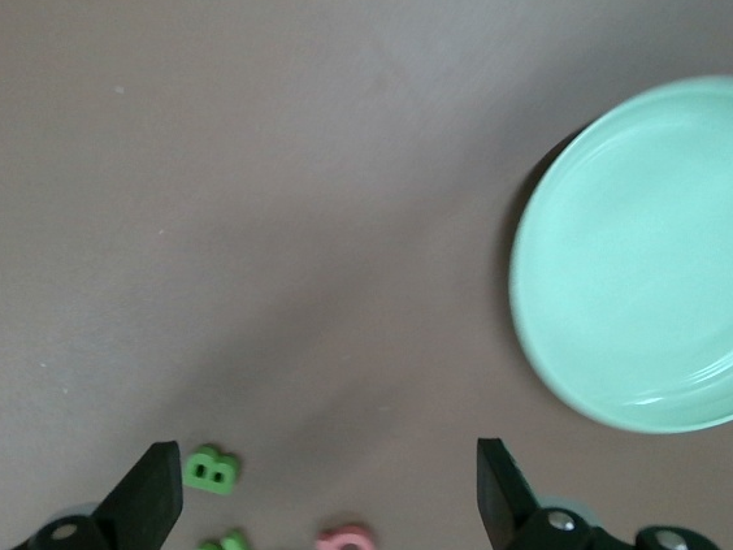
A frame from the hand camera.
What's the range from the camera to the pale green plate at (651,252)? about 30.1 centimetres
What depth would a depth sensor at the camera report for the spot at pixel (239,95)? about 27.7 centimetres
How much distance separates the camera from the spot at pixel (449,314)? about 30.8 centimetres
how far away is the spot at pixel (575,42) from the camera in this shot about 27.8 centimetres
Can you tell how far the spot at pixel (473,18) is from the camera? about 27.3 centimetres
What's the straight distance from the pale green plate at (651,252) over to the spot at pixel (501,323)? about 9.9 centimetres
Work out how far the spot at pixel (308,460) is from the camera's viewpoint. about 32.5 centimetres
